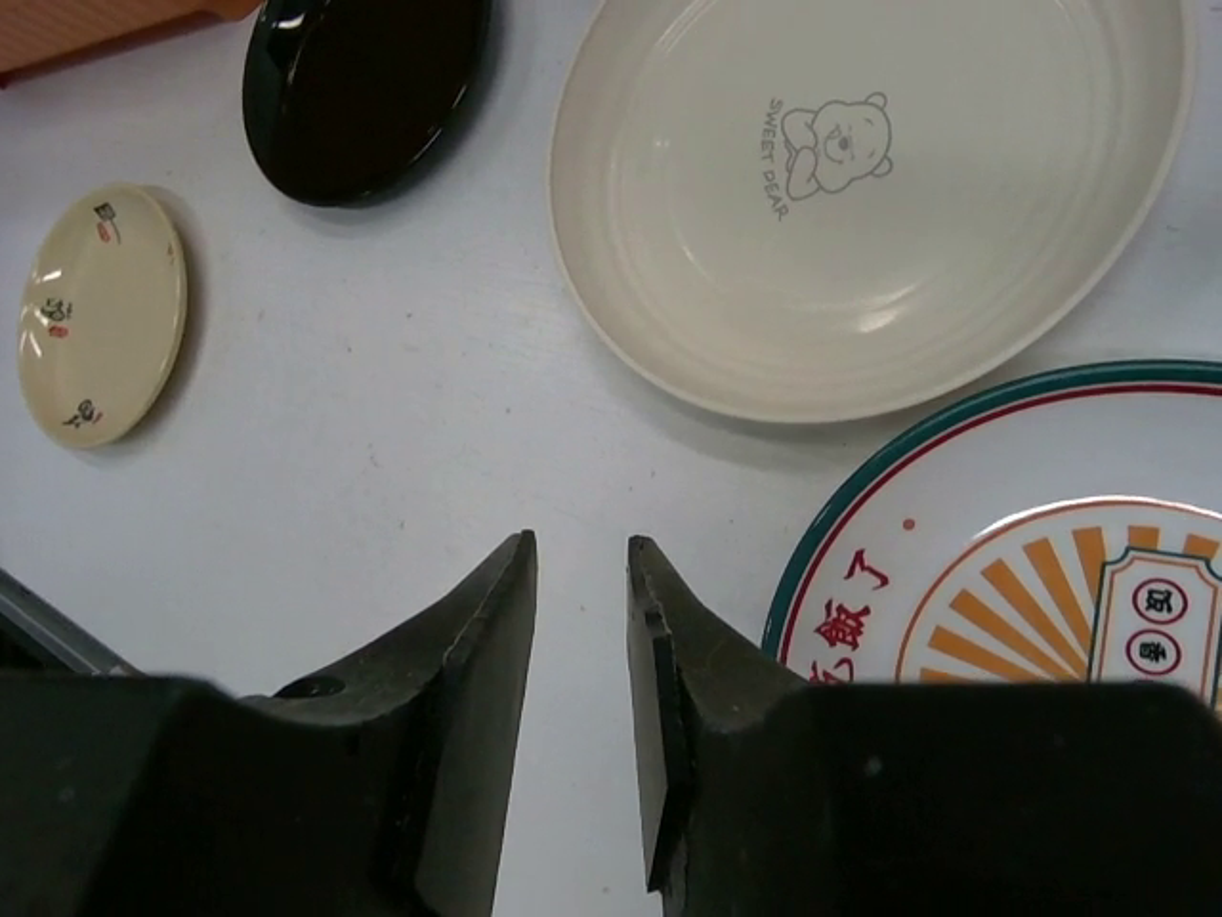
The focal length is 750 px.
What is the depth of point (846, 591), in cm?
23.4
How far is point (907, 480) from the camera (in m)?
0.23
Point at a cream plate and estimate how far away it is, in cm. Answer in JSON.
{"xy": [829, 205], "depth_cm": 25.7}
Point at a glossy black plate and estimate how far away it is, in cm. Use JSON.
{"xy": [354, 86], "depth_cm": 35.5}
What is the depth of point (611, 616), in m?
0.28
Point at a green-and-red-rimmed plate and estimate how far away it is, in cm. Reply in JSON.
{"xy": [1033, 535], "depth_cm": 21.9}
